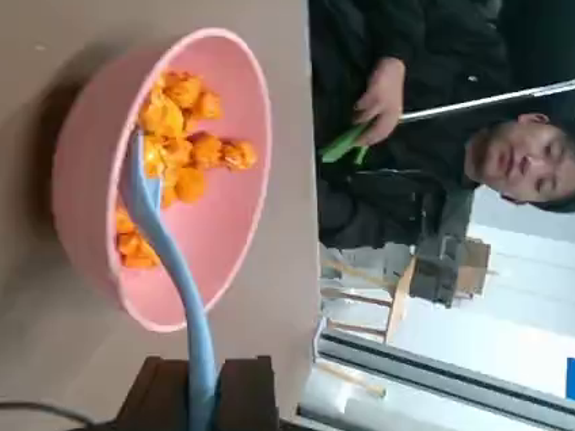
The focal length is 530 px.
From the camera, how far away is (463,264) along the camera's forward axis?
300.4 cm

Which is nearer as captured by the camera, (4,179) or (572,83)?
(4,179)

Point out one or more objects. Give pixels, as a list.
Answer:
- pink bowl (164, 178)

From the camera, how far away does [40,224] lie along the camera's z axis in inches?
8.60

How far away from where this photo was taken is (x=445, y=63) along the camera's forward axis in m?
1.07

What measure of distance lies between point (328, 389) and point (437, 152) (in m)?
2.73

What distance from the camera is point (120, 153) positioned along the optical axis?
172mm

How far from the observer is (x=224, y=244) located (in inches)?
11.34

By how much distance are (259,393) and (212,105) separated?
0.17 metres

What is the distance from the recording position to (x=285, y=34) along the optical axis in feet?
1.47

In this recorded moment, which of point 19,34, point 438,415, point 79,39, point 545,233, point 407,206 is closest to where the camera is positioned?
point 19,34

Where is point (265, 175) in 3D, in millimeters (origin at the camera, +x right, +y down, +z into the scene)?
(-13, -22, 293)

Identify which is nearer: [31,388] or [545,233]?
[31,388]

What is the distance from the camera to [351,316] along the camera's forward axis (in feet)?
12.37

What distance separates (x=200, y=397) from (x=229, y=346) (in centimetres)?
35.0

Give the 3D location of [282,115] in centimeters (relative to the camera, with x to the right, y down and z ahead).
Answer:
(-0.5, -9.2, 48.6)

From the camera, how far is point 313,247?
2.291ft

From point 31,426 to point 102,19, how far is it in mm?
194
